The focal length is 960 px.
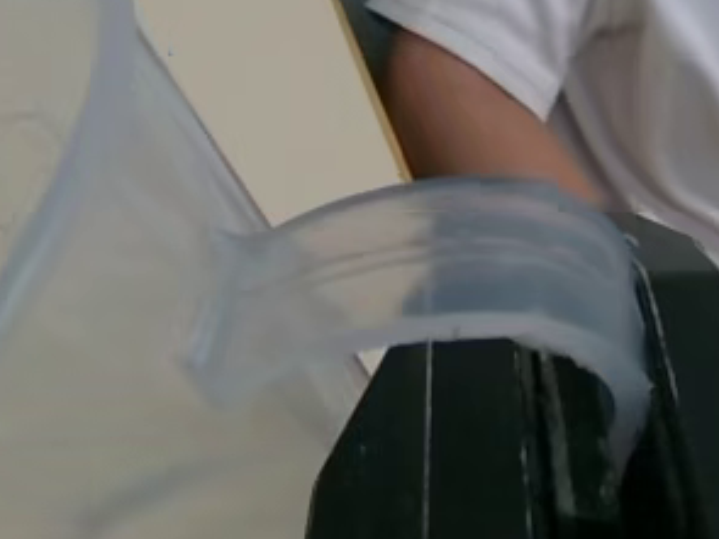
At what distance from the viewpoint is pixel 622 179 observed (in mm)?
602

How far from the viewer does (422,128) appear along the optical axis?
53.8 centimetres

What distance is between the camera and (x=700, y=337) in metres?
0.07

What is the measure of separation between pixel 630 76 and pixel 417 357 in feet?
1.79

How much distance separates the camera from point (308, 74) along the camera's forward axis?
0.53m

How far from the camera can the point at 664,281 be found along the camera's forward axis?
72 millimetres

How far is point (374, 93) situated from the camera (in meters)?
0.54

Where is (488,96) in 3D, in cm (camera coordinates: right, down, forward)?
(7.3, -9.9, 53.7)

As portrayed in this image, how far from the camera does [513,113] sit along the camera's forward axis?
1.765ft

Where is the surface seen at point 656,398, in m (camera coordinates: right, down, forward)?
(0.020, 0.009, 0.065)

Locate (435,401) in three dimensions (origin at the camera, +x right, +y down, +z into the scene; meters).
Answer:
(0.005, 0.009, 0.065)

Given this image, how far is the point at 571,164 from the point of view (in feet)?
1.83

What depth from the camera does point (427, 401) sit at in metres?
0.07
